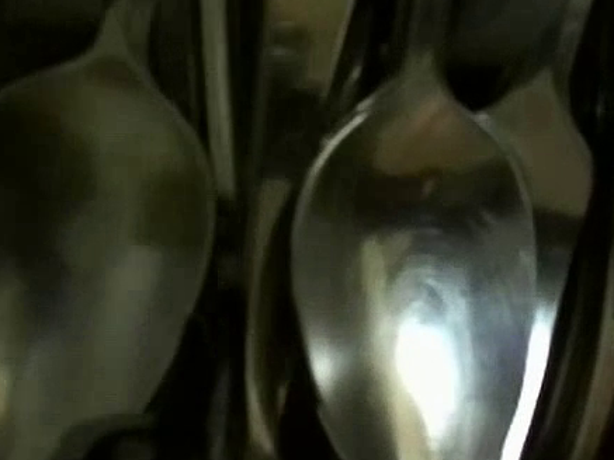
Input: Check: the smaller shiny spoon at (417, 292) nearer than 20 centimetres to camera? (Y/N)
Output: Y.
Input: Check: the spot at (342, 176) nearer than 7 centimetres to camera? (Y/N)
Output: N.
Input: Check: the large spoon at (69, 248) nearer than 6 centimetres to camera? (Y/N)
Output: N.
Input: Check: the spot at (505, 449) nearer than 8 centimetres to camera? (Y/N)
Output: N.
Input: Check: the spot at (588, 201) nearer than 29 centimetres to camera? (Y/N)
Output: Y.
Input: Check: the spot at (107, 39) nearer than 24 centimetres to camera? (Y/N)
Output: Y.
